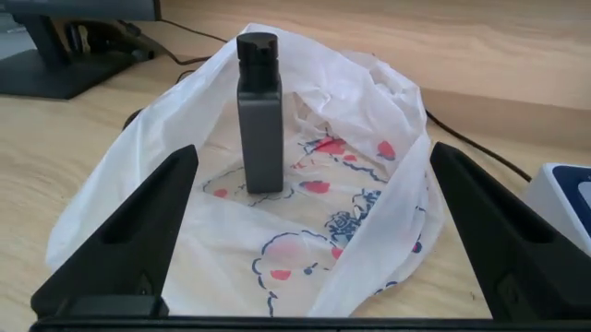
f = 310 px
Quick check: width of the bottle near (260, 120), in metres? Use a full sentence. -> In reality, the bottle near (260, 120) is 0.034 m wide.
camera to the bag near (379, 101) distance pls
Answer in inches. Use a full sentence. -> The bag near (379, 101) sits 13.6 in from the camera.
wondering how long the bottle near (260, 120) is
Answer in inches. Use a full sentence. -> Physically, the bottle near (260, 120) is about 5.5 in in length.
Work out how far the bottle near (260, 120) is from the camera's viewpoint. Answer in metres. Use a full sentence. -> In this image, the depth of the bottle near (260, 120) is roughly 0.244 m.
